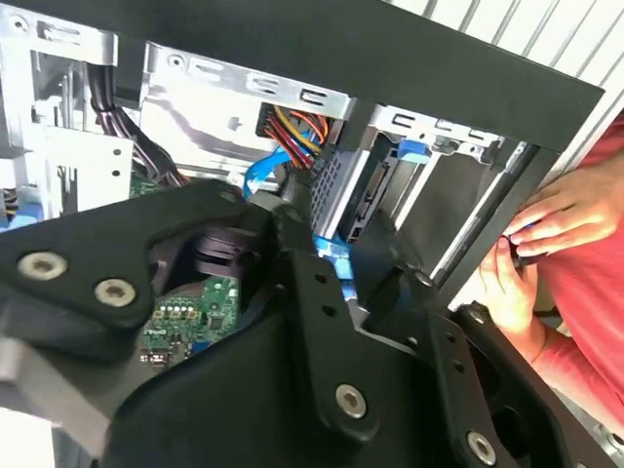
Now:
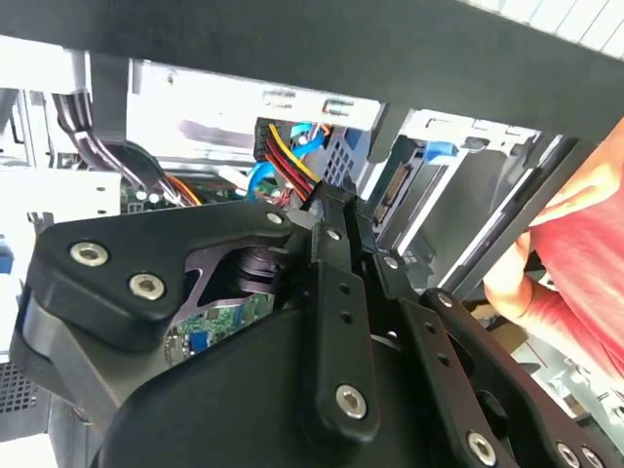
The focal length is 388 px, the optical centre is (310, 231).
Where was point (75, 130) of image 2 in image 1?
[103, 109]
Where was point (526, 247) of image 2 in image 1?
[532, 283]
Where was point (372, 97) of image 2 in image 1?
[342, 90]
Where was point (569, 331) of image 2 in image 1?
[584, 380]
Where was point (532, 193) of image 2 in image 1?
[502, 198]
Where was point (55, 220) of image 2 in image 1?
[77, 176]
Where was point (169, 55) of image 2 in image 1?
[176, 40]
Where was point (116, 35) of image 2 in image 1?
[137, 22]
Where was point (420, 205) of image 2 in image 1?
[400, 203]
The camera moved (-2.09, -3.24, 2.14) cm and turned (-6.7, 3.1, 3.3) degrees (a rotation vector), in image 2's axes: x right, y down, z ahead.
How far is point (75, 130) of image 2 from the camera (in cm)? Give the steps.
Same point in image 1: (103, 109)
Lens distortion: small
Corrected for the turn = (103, 109) rotated by (6.7, -3.1, -3.3) degrees = (56, 66)
Disparity in y = 66 − 130 = -64 px
Pixels from centre = 66 − 231 = -165 px
Depth = (focal length × move down − pixels from centre × move ahead) ÷ disparity = (388 × (-3.24) − (-165) × 2.14) ÷ (-64) = (-1257.12 − (-353.1)) ÷ (-64) = -904.02 ÷ (-64) = 14.1 cm
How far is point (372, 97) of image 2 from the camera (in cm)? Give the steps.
Same point in image 1: (342, 90)
Lens distortion: small
Corrected for the turn = (342, 90) rotated by (6.7, -3.1, -3.3) degrees = (312, 35)
Disparity in y = 35 − 97 = -62 px
Pixels from centre = 35 − 231 = -196 px
Depth = (focal length × move down − pixels from centre × move ahead) ÷ disparity = (388 × (-3.24) − (-196) × 2.14) ÷ (-62) = (-1257.12 − (-419.44)) ÷ (-62) = -837.68 ÷ (-62) = 13.5 cm
